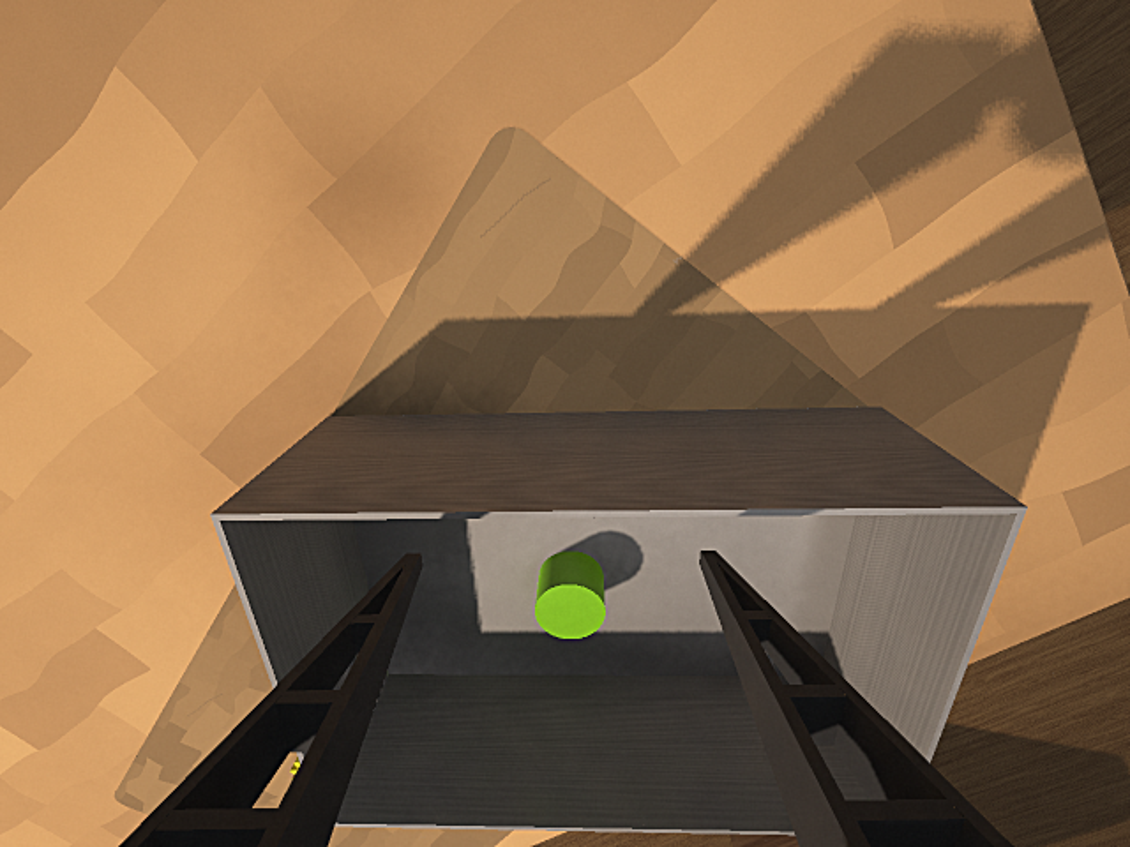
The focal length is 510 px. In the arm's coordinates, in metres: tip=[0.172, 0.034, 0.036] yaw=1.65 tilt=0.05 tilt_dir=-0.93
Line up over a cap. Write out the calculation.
Cap: at (571, 595)
Spot straight below the gripper: (568, 437)
Offset right in the picture ≈ 0.001 m
Offset up in the picture ≈ -0.063 m
Picture right, in the arm's axes = (cos(yaw), sin(yaw)) = (cos(1.65), sin(1.65)) = (-0.079, 0.997)
Picture up, in the arm's axes = (-sin(yaw), cos(yaw)) = (-0.997, -0.079)
Move = offset right × picture right + offset up × picture up = 0.001 × (-0.079, 0.997) + (-0.063) × (-0.997, -0.079) = (0.063, 0.006) m
New position = tip + move = (0.172, 0.034) + (0.063, 0.006) = (0.235, 0.040) m
Length of the move = √(0.063² + 0.006²) = 0.063 m
Lined up before the move (within 0.02 m)? 0.063 ≥ 0.02, so no
